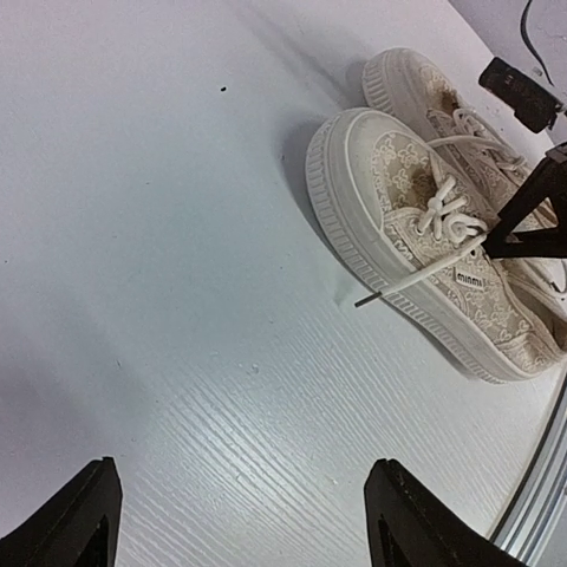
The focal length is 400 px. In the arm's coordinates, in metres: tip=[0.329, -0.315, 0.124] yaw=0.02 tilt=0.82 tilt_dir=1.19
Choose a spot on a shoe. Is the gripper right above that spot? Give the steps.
Shoe: at (398, 215)
Going straight down, the gripper lands at: (162, 434)
Error right in the picture ≈ 0.127 m
Error up in the picture ≈ 0.126 m
Picture right, in the arm's axes = (cos(yaw), sin(yaw)) = (cos(0.02), sin(0.02)) = (1.000, 0.020)
Picture up, in the arm's axes = (-sin(yaw), cos(yaw)) = (-0.020, 1.000)
Move = error right * picture right + error up * picture up = 0.127 * (1.000, 0.020) + 0.126 * (-0.020, 1.000) = (0.124, 0.129) m
Target = tip + move = (0.329, -0.315) + (0.124, 0.129) = (0.453, -0.186) m
Distance to move = sqrt(0.124^2 + 0.129^2) = 0.179 m
Lined up (within 0.02 m)? 0.179 >= 0.02, so no
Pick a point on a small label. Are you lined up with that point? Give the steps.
Small label: at (464, 278)
Going straight down, the gripper lands at: (162, 434)
Error right in the picture ≈ 0.180 m
Error up in the picture ≈ 0.091 m
Picture right, in the arm's axes = (cos(yaw), sin(yaw)) = (cos(0.02), sin(0.02)) = (1.000, 0.020)
Picture up, in the arm's axes = (-sin(yaw), cos(yaw)) = (-0.020, 1.000)
Move = error right * picture right + error up * picture up = 0.180 * (1.000, 0.020) + 0.091 * (-0.020, 1.000) = (0.178, 0.095) m
Target = tip + move = (0.329, -0.315) + (0.178, 0.095) = (0.507, -0.220) m
Distance to move = sqrt(0.178^2 + 0.095^2) = 0.202 m
Lined up (within 0.02 m)? 0.202 >= 0.02, so no
